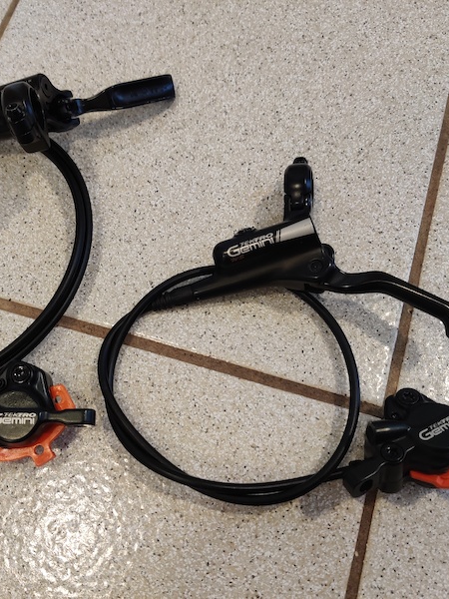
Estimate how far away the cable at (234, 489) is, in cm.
33.1
